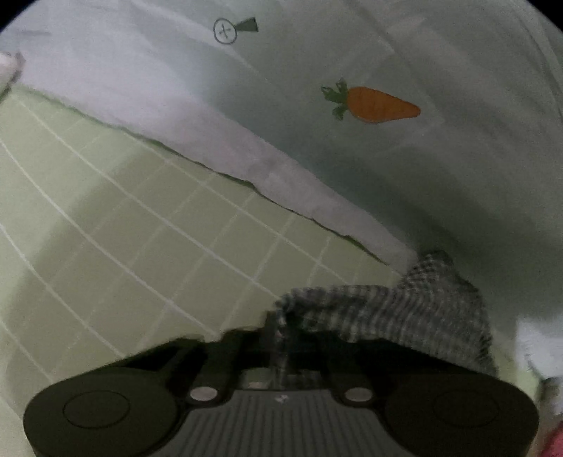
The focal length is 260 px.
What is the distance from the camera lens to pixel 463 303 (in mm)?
252

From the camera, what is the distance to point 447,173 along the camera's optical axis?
0.186 meters

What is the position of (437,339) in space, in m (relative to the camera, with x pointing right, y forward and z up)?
(0.141, 0.204, -0.079)

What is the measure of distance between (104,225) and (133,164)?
0.205 ft

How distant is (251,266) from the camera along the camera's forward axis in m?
0.201

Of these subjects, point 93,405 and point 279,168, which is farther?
point 279,168

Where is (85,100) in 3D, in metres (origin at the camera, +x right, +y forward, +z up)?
(-0.210, 0.184, 0.162)

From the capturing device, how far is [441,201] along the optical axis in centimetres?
21.0

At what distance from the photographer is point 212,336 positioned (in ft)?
0.551

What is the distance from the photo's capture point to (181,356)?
0.078 m

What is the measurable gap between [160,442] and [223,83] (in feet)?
0.818

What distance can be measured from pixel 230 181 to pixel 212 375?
0.186m

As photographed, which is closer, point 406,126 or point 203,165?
point 406,126

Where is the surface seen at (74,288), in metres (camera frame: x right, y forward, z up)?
(-0.142, 0.137, -0.024)

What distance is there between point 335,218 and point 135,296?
0.608ft

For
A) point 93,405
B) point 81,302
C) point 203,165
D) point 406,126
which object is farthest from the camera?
point 203,165

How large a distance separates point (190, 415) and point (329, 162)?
0.223m

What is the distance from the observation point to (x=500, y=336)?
32.6 centimetres

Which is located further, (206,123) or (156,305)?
(206,123)

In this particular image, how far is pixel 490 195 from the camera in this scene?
17.7 centimetres

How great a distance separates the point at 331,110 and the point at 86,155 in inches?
8.47

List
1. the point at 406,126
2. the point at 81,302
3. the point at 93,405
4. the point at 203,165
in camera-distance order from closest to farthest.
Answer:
the point at 93,405
the point at 81,302
the point at 406,126
the point at 203,165

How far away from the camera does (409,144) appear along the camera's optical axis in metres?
0.183
